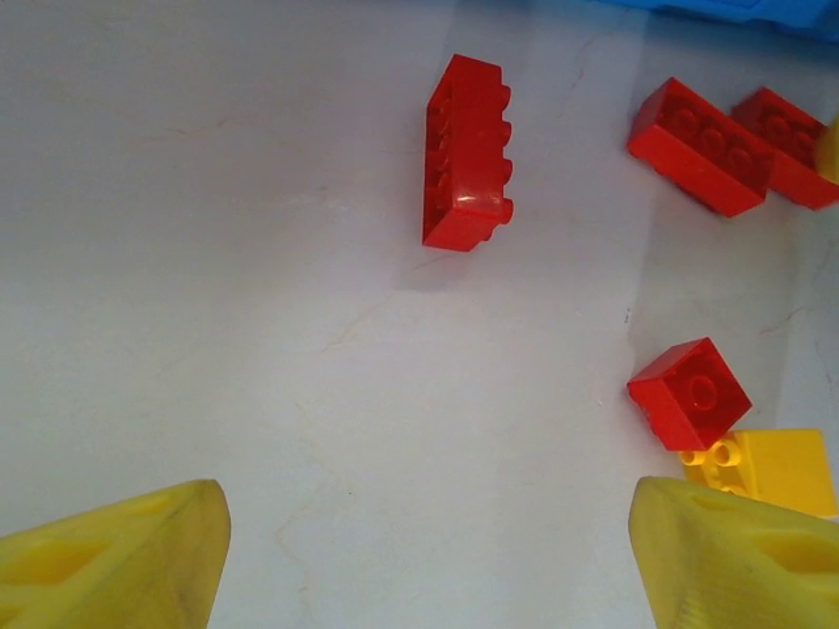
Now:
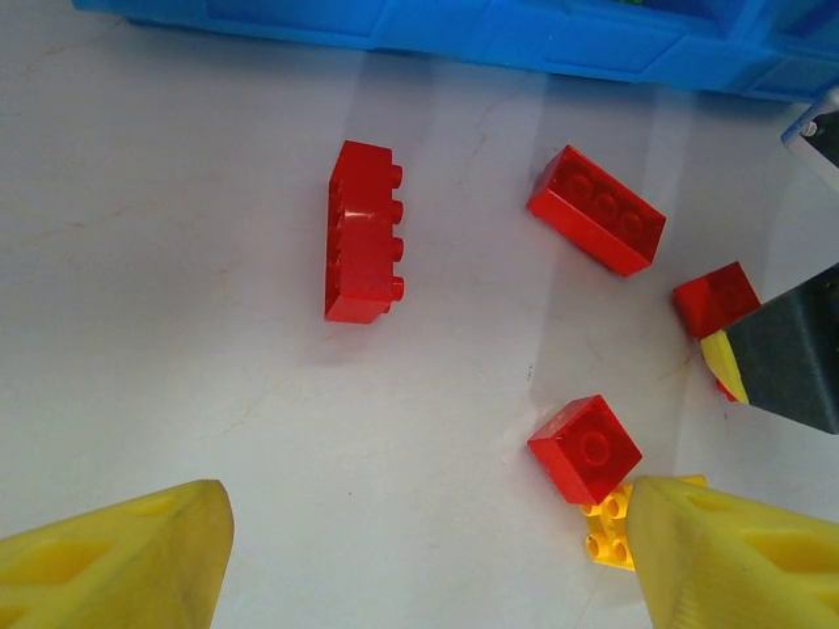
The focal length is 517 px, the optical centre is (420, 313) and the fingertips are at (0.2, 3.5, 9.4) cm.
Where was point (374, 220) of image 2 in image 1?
[484, 138]
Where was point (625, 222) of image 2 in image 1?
[734, 157]
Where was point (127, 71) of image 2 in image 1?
out of view
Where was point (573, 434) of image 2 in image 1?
[681, 376]
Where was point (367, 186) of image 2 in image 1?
[477, 103]
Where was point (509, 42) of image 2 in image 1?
out of view
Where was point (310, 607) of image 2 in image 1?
[404, 533]
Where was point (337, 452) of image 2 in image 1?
[433, 380]
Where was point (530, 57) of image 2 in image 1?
out of view
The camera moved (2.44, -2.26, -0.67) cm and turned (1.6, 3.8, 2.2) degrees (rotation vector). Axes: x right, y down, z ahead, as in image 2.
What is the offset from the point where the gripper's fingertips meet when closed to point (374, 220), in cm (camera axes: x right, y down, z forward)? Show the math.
In image 1: (484, 138)
Lens distortion: small
Corrected for the turn = (484, 138) rotated by (-1.6, -3.8, -2.2) degrees = (443, 153)
Parallax in x = 443 - 374 = 69 px
Pixels from centre = 443 - 420 = 23 px
Depth = (focal length × move right - pixels from centre × move ahead) / parallax = (517 × 2.44 - 23 × (-0.67)) / 69 = (1261.48 - (-15.41)) / 69 = 1276.89 / 69 = 18.5 cm
Right of the camera = (x - centre x) × depth / focal length = (374 - 420) × 18.5 / 517 = -1.6 cm
Down from the camera = (y - centre y) × depth / focal length = (220 - 313) × 18.5 / 517 = -3.3 cm
Offset = (right, down, depth) - fingertips = (-1.6, -3.3, 18.5) - (0.2, 3.5, 9.4) = (-1.8, -6.8, 9.1) cm
Would closing now pinch that exact spot? no
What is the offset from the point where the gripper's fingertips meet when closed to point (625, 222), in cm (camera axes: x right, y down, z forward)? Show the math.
In image 1: (734, 157)
Lens distortion: small
Corrected for the turn = (734, 157) rotated by (-1.6, -3.8, -2.2) degrees = (681, 167)
Parallax in x = 681 - 625 = 56 px
Pixels from centre = 681 - 420 = 261 px
Depth = (focal length × move right - pixels from centre × move ahead) / parallax = (517 × 2.44 - 261 × (-0.67)) / 56 = (1261.48 - (-174.87)) / 56 = 1436.35 / 56 = 25.6 cm
Right of the camera = (x - centre x) × depth / focal length = (625 - 420) × 25.6 / 517 = 10.2 cm
Down from the camera = (y - centre y) × depth / focal length = (222 - 313) × 25.6 / 517 = -4.5 cm
Offset = (right, down, depth) - fingertips = (10.2, -4.5, 25.6) - (0.2, 3.5, 9.4) = (10.0, -8.0, 16.2) cm
Would closing now pinch that exact spot? no
